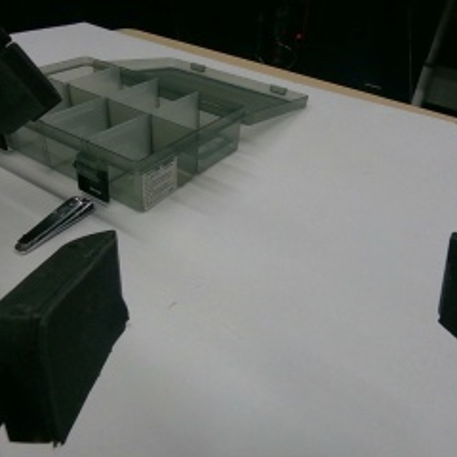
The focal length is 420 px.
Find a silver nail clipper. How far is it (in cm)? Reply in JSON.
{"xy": [75, 208], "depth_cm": 27.3}
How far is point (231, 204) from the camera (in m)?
0.305
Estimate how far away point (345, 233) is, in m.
0.288
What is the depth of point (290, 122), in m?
0.427
